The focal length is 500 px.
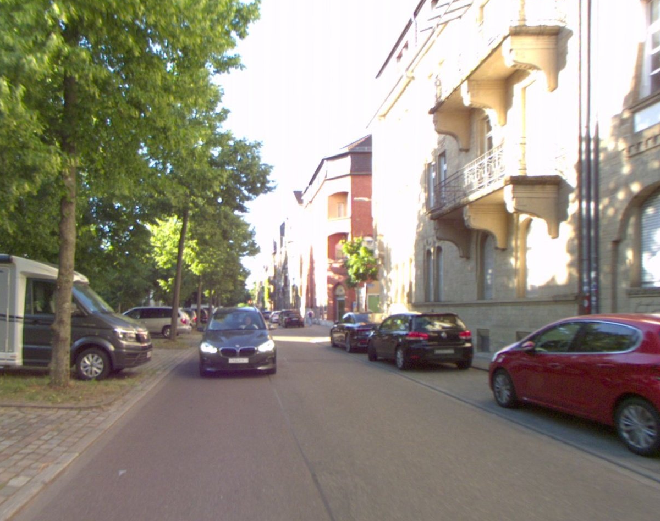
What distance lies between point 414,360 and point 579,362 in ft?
18.7

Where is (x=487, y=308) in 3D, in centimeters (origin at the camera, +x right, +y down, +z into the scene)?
(451, 153, 1618)

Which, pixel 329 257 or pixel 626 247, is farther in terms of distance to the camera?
pixel 329 257

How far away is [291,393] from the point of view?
31.4 feet

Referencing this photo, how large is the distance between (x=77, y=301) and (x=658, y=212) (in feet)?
38.2

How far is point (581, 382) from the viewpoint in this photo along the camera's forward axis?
255 inches

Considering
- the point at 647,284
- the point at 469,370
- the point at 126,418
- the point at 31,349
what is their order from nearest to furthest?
the point at 126,418, the point at 31,349, the point at 647,284, the point at 469,370

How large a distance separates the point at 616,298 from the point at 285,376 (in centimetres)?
714

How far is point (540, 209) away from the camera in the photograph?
12.9 metres

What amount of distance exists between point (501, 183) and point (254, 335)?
28.5ft

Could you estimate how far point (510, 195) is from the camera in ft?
42.5

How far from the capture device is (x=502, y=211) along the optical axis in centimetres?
1520

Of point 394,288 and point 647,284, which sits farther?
point 394,288

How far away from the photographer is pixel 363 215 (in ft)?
146

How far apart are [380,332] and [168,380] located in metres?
6.26

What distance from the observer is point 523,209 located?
1286 cm

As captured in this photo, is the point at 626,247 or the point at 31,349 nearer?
the point at 31,349

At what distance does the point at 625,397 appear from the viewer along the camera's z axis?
231 inches

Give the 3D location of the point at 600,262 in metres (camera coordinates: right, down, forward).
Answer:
(5.57, 0.14, 12.02)

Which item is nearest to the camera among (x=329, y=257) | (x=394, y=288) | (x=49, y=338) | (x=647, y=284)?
(x=49, y=338)

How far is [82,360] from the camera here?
9434 millimetres

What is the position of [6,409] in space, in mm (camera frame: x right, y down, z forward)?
(-5094, 2309, 6888)

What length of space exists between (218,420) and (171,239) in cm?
2735
